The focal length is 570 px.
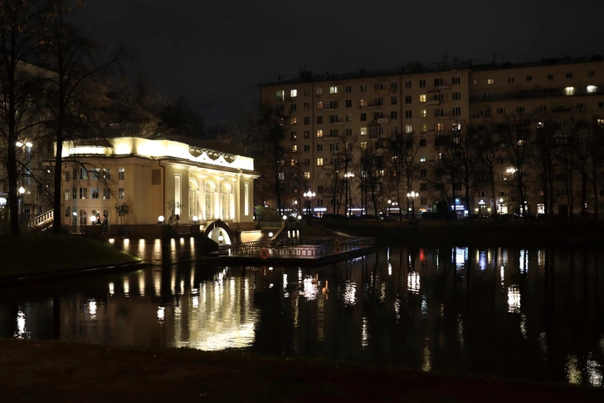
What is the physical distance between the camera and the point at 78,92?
34.7 meters

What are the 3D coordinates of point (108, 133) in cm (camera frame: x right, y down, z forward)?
(-1575, -553, 4600)

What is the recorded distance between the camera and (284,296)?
22141mm

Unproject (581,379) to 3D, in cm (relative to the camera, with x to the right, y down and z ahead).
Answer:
(543, 346, 1101)

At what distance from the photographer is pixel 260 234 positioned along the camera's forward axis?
185 feet

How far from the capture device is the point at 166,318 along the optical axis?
17.2m

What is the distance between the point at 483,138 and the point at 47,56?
60.2m

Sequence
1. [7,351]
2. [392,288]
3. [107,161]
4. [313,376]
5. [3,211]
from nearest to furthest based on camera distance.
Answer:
[313,376], [7,351], [392,288], [3,211], [107,161]

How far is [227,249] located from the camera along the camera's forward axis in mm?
40500

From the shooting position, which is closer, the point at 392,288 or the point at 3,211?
the point at 392,288

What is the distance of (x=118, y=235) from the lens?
129 feet

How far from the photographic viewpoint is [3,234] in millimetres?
30750

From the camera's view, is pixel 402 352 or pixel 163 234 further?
pixel 163 234

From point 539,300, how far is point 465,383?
48.6 feet

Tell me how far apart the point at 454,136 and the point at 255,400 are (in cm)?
7485

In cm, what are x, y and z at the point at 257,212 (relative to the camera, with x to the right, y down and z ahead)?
(-522, 127, 6650)

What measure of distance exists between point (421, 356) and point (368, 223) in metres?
62.9

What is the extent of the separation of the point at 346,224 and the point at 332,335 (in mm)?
61563

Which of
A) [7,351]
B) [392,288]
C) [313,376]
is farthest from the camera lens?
[392,288]

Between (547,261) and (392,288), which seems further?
(547,261)

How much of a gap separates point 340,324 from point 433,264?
2355 cm

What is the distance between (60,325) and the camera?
16.0 metres

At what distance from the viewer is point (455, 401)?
786 centimetres
